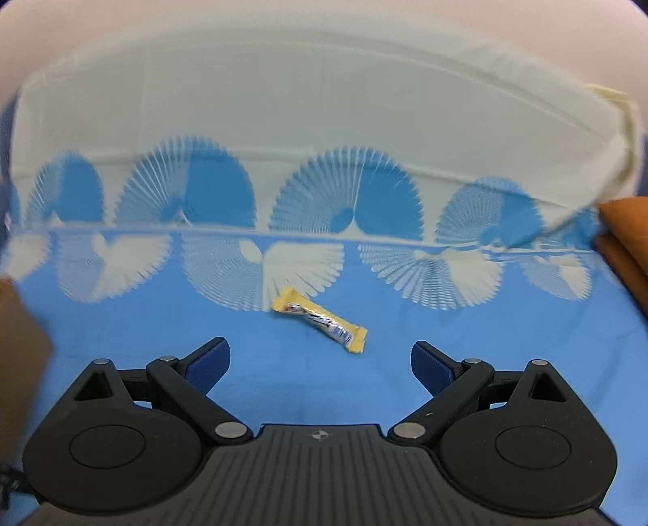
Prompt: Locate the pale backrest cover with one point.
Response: (324, 121)

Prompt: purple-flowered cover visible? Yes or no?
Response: No

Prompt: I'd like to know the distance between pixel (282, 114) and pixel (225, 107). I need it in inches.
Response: Approximately 3.9 in

